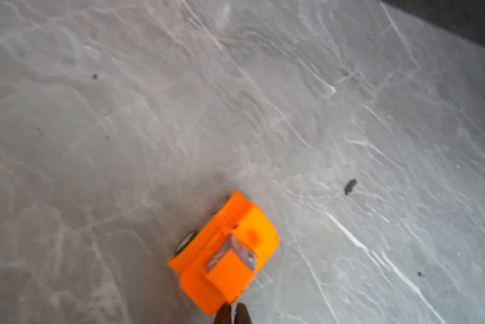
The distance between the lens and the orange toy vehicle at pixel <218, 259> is 0.082 m.
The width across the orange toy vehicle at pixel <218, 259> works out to 0.028 m.
